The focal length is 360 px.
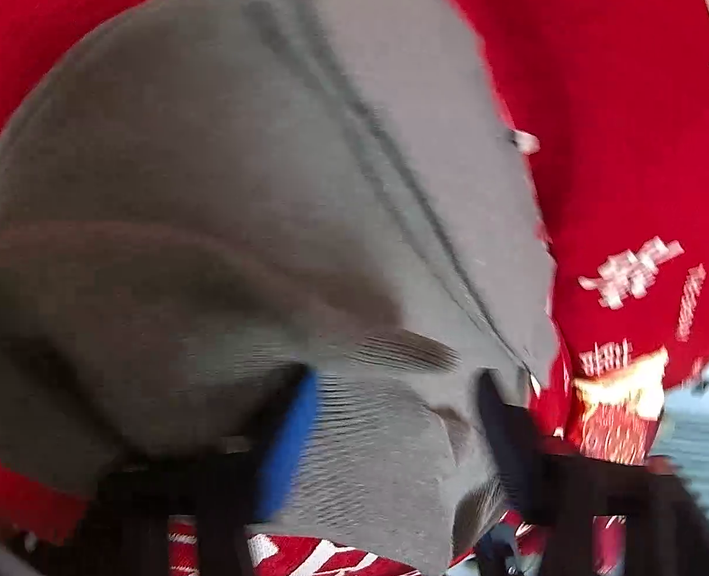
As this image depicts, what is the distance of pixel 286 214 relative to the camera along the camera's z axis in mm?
114

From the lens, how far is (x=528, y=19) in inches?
10.55

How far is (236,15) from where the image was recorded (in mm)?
85

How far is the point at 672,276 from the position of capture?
513mm

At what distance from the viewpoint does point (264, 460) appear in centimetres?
7.1

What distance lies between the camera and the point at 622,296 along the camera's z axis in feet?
1.88

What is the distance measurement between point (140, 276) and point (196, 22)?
0.245 ft

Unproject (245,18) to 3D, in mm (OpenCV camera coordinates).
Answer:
(-37, -84, 87)

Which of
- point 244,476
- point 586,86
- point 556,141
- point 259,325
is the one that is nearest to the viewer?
point 244,476

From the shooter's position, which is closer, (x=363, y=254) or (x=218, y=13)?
(x=218, y=13)

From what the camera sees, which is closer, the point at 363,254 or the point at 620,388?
the point at 363,254

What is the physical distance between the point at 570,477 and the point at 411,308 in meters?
0.12

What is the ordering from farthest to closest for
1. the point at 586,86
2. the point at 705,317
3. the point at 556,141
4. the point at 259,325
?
the point at 705,317, the point at 556,141, the point at 586,86, the point at 259,325

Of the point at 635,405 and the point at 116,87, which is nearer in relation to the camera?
the point at 116,87

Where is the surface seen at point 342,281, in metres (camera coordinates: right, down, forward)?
(-0.004, -0.002, 0.134)

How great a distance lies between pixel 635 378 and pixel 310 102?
109.1 cm

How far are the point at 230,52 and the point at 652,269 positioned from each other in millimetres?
728

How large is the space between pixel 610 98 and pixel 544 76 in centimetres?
8.4

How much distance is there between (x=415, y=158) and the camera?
15.5 centimetres

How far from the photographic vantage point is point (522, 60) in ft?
1.03

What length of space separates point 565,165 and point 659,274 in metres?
0.36

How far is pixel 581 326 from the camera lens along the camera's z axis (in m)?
0.68

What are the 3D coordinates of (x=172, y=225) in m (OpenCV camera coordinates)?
(-0.049, -0.016, 0.087)
